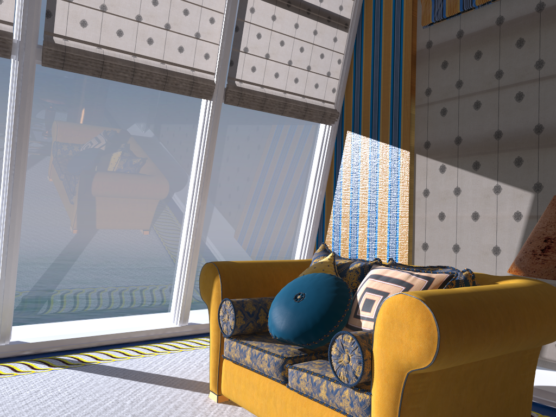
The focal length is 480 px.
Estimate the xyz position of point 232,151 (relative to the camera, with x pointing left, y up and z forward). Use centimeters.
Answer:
(332, 369, 2873)

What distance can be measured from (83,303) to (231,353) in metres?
24.6

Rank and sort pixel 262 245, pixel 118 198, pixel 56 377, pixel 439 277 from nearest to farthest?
pixel 439 277 < pixel 56 377 < pixel 118 198 < pixel 262 245

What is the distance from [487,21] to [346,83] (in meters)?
1.57

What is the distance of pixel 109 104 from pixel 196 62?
23.5 m

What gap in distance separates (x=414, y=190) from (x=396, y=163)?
315mm

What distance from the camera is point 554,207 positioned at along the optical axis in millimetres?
1273

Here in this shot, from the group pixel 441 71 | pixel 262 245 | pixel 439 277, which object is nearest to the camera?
pixel 439 277

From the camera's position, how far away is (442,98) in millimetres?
4171

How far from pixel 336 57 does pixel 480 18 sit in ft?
4.86

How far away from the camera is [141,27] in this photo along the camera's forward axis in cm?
376

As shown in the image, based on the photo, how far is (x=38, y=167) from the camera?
2314 cm

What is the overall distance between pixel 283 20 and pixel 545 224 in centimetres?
376

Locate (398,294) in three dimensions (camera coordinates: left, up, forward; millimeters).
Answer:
(-402, -293, 1753)

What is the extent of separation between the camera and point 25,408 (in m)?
2.67

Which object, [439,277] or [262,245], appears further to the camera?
[262,245]

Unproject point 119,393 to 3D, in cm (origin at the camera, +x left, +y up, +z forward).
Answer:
(103, -110, 293)

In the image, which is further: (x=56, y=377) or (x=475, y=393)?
(x=56, y=377)

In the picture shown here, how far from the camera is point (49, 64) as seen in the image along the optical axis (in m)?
3.44

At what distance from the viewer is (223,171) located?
28.4 m

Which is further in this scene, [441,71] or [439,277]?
[441,71]

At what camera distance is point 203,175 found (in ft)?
14.3

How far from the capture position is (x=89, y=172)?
24568 mm
